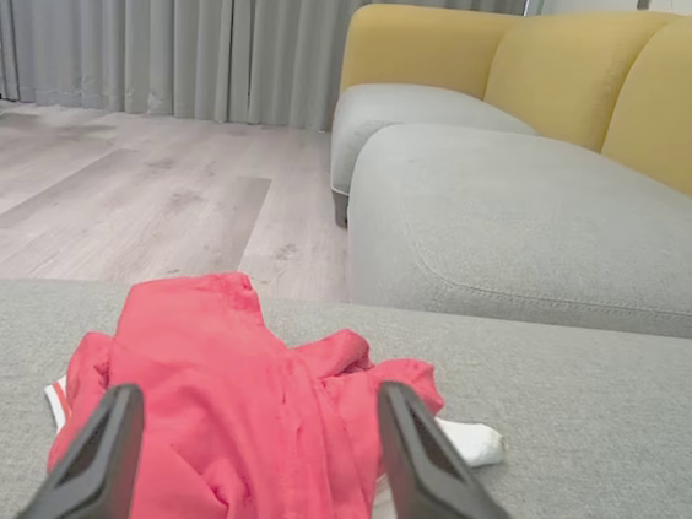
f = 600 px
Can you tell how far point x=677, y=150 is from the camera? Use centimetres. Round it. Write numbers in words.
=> One hundred thirty-two centimetres.
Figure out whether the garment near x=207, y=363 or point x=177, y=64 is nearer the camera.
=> The garment near x=207, y=363.
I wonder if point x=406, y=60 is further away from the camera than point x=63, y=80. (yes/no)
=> No.
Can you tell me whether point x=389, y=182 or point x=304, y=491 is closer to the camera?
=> Point x=304, y=491.
